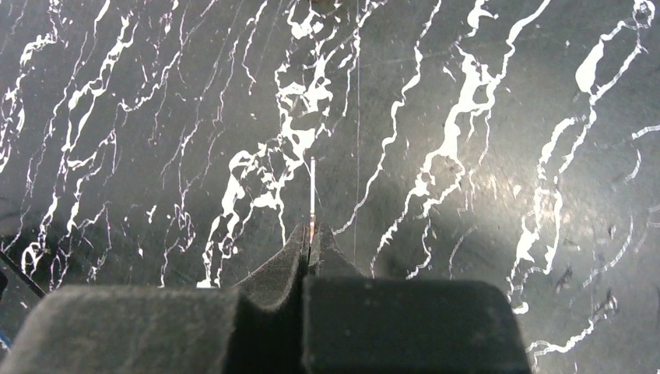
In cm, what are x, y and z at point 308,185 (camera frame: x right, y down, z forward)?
(-1.5, -0.3, 23.6)

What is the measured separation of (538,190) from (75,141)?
1.307 ft

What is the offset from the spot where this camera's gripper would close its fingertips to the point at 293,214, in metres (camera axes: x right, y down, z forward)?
(-0.018, -0.001, 0.089)

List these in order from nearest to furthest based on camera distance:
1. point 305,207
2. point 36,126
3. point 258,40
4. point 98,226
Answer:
point 305,207, point 258,40, point 98,226, point 36,126

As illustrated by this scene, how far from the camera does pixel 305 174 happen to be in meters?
0.24

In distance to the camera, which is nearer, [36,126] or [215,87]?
[215,87]

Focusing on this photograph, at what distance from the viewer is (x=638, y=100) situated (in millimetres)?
172

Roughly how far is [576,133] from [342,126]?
0.441 feet

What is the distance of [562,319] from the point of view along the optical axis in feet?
0.58

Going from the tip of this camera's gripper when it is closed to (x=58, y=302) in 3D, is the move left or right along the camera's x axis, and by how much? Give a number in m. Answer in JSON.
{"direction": "left", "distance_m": 0.018}

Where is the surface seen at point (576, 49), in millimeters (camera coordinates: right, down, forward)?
(135, -77, 183)

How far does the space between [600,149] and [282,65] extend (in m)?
0.21

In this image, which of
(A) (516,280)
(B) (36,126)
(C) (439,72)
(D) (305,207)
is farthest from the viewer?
(B) (36,126)

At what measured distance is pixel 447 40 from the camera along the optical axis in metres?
0.21

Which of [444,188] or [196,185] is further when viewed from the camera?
[196,185]

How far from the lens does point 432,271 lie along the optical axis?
0.20m

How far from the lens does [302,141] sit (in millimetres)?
240

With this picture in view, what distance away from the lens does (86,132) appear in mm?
326

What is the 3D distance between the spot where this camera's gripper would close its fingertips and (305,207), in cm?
8.7

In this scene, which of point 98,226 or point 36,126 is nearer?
point 98,226

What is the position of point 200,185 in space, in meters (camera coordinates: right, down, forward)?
(-0.104, -0.004, 0.270)

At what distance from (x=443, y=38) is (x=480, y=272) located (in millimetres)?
144

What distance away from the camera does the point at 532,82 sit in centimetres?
19.0

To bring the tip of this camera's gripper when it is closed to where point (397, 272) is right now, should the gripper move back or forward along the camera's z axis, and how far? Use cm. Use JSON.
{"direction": "forward", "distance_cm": 6.0}

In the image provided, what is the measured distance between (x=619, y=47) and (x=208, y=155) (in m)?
0.27

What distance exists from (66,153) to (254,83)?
0.739ft

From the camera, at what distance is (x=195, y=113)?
0.28 metres
